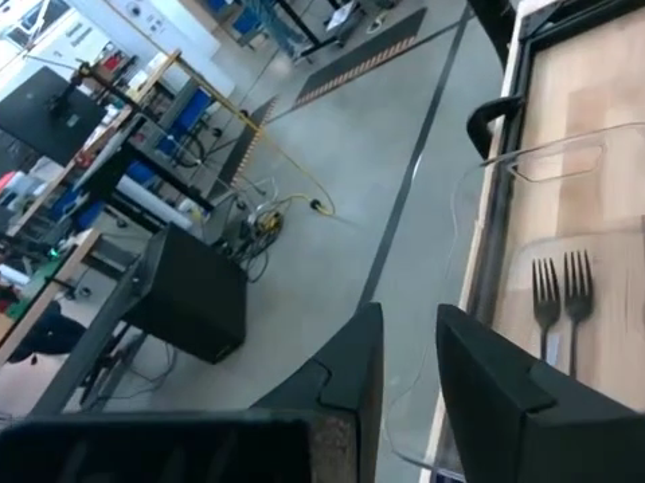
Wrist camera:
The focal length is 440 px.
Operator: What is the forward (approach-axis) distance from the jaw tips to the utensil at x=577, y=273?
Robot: About 249 mm
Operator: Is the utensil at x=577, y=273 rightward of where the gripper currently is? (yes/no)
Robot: Yes
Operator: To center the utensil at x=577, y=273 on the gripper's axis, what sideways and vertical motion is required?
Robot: Right by 168 mm / down by 95 mm
